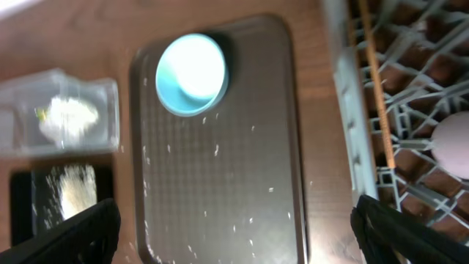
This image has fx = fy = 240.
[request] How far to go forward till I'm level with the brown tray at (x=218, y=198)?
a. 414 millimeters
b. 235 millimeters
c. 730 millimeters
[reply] b.
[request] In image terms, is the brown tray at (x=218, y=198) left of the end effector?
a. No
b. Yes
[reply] b.
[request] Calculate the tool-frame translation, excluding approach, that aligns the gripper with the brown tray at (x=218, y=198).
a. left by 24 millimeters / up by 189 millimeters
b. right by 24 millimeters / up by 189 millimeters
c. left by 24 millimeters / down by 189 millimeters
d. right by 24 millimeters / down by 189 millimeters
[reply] c.
